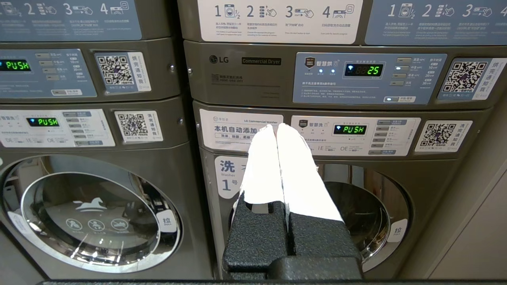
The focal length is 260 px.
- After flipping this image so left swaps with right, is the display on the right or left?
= left
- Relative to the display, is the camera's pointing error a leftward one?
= yes
